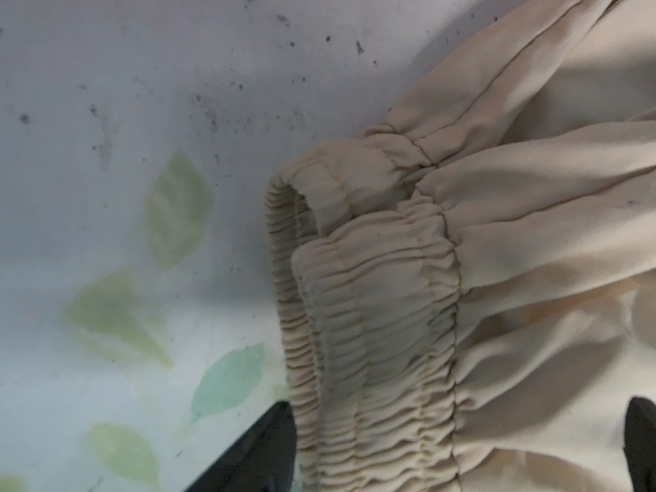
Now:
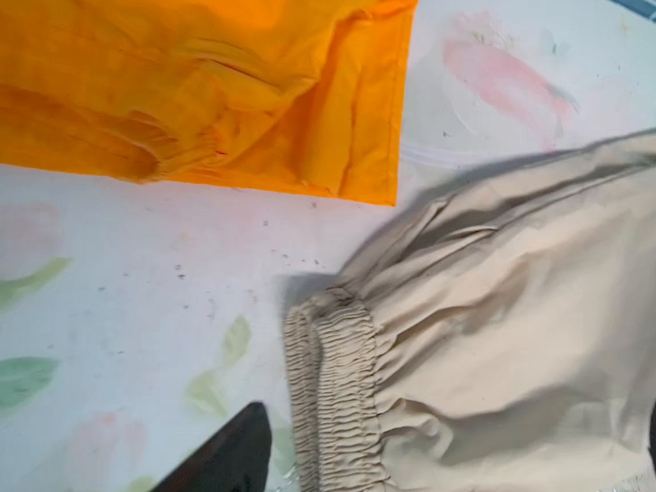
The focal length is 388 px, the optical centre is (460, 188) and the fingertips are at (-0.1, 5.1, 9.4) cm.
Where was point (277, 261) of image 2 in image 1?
[264, 31]
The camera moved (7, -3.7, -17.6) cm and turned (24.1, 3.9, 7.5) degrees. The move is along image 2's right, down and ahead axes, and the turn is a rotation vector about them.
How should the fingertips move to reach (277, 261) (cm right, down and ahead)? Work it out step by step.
In image 1: (264, 31)
Lens distortion: small
Corrected for the turn = (264, 31) rotated by (-24.1, -3.9, -7.5) degrees = (235, 227)
Disparity in x = 235 - 277 = -42 px
Pixels from centre = 235 - 460 = -225 px
Depth = (focal length · move right - pixels from centre · move ahead) / disparity = (388 · 7 - (-225) · (-17.6)) / (-42) = (2716 - 3960) / (-42) = -1244 / (-42) = 29.6 cm
Right of the camera ≈ -13.8 cm
Down from the camera ≈ 5.1 cm
Offset = (right, down, depth) - fingertips = (-13.8, 5.1, 29.6) - (-0.1, 5.1, 9.4) = (-13.7, 0.0, 20.2) cm
Between the fingers? no
